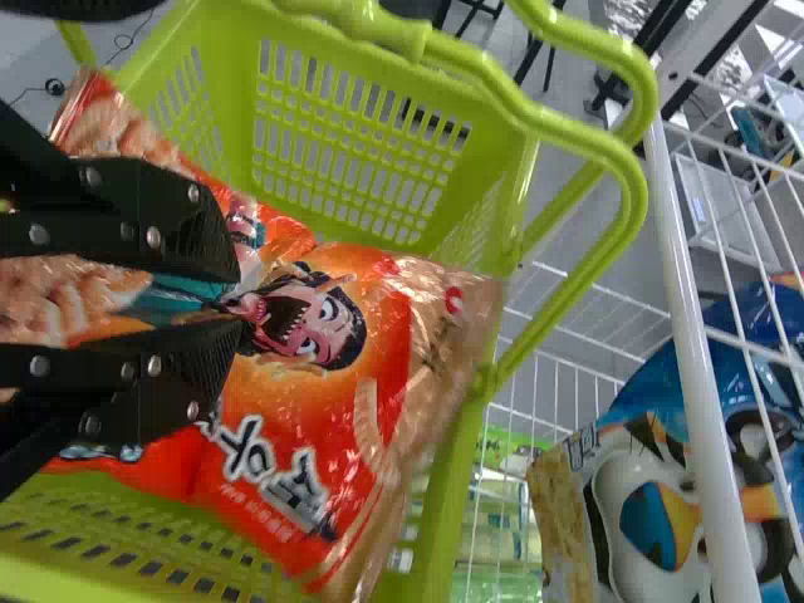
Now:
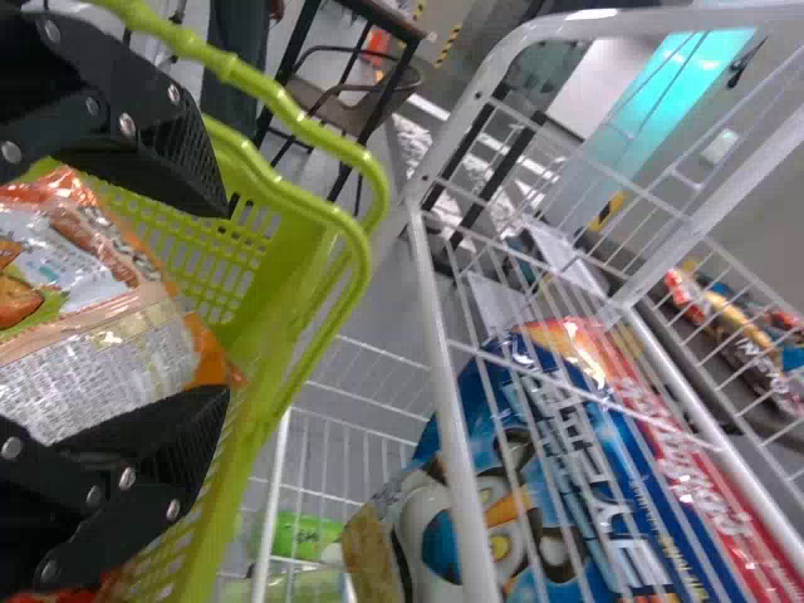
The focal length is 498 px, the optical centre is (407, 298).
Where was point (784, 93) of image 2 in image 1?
out of view
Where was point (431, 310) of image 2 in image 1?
[682, 285]
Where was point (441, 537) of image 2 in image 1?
[645, 510]
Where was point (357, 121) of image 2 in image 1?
out of view
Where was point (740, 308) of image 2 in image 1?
out of view
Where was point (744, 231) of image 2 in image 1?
out of view
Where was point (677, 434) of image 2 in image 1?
out of view
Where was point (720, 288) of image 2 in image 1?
out of view
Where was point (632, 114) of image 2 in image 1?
out of view
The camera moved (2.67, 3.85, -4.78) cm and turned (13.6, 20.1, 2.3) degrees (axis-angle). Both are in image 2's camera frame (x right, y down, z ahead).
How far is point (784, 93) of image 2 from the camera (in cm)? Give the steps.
In image 1: out of view, so can't triangulate
Depth ≈ 163.2 cm
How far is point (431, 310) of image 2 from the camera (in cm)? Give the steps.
In image 1: (682, 285)
Lens distortion: small
Without the rotation = (682, 285) rotated by (-13.6, -20.1, -2.3) degrees = (488, 394)
Disparity in y = 394 - 310 = 84 px
Pixels from centre = 394 - 298 = 96 px
Depth = (focal length × move down - pixels from centre × move ahead) / disparity = (498 × 3.85 - 96 × (-4.78)) / 84 = (1917.3 - (-458.88)) / 84 = 2376.18 / 84 = 28.3 cm
